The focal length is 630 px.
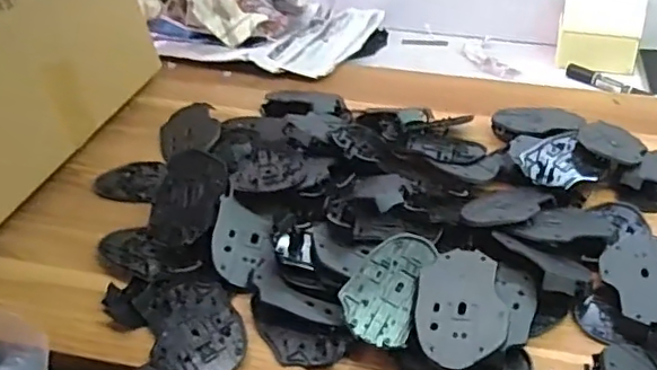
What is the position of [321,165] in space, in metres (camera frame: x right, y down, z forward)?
(-0.006, -0.020, 0.681)

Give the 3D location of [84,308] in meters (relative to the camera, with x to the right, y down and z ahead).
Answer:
(-0.210, 0.110, 0.583)

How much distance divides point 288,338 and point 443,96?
0.520 meters

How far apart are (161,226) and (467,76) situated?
57.0 cm

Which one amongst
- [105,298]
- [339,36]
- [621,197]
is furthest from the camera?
[339,36]

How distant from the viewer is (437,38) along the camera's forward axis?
3.650ft

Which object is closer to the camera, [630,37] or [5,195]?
[5,195]

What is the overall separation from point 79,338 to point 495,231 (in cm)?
37.0

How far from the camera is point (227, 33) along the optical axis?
3.317ft

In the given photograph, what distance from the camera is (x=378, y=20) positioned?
1113 mm

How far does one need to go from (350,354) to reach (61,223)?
38.2 centimetres

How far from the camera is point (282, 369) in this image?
0.511m

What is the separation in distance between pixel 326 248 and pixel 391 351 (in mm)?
115

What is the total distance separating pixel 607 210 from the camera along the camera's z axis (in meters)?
0.633

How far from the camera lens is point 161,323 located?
555 millimetres

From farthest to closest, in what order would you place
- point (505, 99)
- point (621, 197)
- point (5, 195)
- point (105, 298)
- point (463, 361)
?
point (505, 99)
point (5, 195)
point (621, 197)
point (105, 298)
point (463, 361)

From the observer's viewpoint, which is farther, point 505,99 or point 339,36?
point 339,36

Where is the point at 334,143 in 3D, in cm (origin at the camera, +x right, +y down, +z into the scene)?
(0.9, -4.4, 69.9)

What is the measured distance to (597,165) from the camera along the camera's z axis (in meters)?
0.658

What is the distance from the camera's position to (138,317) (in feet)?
1.858

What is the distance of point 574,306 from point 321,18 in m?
0.759

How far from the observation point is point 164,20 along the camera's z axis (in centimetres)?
107.0
